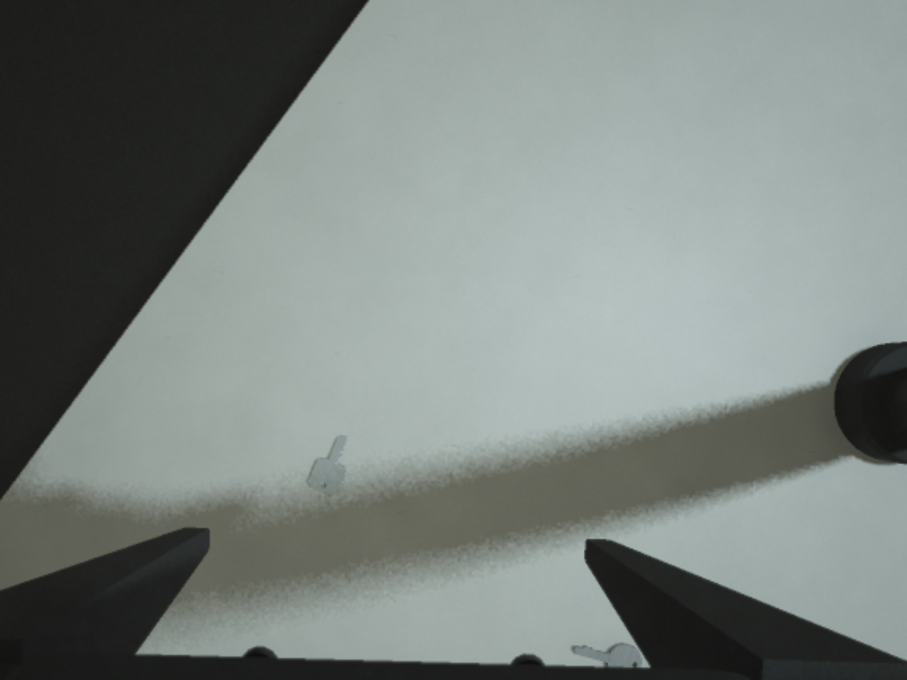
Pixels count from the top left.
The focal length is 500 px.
the key near (613, 655) lateral offset from jaws (cm): right 15.9
the key near (329, 470) lateral offset from jaws (cm): left 5.4
the spot at (849, 558) lateral offset from jaws (cm): right 33.9
